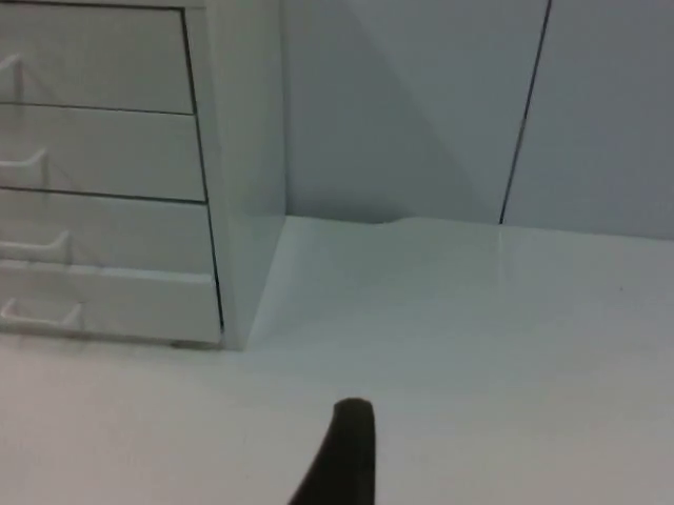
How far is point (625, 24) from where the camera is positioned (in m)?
0.646

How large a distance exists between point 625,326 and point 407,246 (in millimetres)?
249

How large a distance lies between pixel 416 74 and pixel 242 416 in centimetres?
40.7

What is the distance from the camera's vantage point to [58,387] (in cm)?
58.8

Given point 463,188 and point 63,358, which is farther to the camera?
point 463,188

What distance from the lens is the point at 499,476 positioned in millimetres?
518

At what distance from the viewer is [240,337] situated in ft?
2.026

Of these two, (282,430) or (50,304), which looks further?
(50,304)

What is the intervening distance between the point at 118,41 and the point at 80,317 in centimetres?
27.2

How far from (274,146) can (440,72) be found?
7.78 inches

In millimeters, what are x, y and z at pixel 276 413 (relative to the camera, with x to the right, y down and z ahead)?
(-52, 126, 566)

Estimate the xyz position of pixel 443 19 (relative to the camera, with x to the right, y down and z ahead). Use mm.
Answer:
(111, -259, 665)

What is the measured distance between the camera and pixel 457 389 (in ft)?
1.931

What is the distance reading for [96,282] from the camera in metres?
0.578

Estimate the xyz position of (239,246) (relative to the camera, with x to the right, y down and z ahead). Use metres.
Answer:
(-0.087, -0.022, 0.578)

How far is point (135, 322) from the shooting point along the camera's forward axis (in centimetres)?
60.6

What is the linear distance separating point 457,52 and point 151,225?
372 mm

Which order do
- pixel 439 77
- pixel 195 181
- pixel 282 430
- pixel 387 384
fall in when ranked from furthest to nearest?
pixel 439 77, pixel 387 384, pixel 282 430, pixel 195 181

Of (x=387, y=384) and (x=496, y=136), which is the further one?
(x=496, y=136)

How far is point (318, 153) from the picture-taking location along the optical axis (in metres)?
0.776

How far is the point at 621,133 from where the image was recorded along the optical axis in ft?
2.353

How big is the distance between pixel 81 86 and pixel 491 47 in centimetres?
41.6

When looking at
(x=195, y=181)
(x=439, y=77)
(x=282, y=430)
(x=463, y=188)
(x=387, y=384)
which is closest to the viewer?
(x=195, y=181)
